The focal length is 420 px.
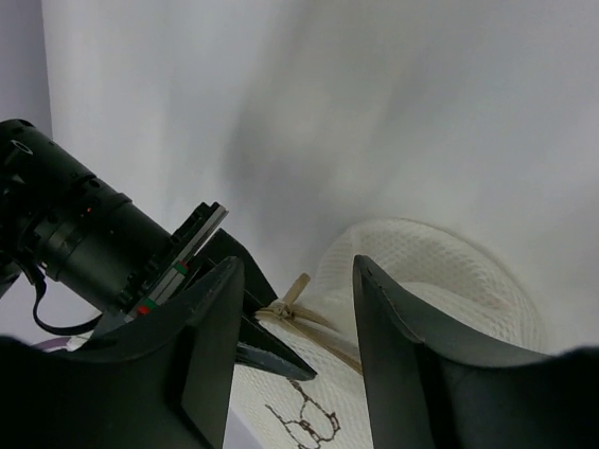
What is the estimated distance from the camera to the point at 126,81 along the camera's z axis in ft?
1.376

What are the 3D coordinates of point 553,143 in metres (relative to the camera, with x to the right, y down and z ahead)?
(0.123, -0.039, 0.199)

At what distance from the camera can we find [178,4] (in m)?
0.322

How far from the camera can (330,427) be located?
0.227 m

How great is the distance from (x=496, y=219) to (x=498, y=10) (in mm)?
109

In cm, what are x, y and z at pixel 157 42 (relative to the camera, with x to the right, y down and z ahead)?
(-12.6, -16.1, 36.0)

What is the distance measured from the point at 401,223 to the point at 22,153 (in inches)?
8.65

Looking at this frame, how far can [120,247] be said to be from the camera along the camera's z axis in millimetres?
206

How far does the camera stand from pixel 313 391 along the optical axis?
0.222m

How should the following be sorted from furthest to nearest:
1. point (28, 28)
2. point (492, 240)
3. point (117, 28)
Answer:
point (28, 28) > point (117, 28) > point (492, 240)

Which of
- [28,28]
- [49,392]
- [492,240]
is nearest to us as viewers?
[49,392]

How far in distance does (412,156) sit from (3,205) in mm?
221

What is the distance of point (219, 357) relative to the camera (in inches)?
4.24

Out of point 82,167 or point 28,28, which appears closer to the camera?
point 82,167

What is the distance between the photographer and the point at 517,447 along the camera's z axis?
45 mm

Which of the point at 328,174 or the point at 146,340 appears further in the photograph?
the point at 328,174

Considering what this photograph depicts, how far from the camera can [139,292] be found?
0.185 m

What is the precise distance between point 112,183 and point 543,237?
1.680 feet

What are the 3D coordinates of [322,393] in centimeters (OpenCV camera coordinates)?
(1.2, 8.9, 21.8)

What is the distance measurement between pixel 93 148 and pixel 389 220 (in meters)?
0.439

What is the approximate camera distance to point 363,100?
255 millimetres

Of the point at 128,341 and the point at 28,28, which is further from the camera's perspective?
the point at 28,28

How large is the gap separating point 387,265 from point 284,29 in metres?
0.177
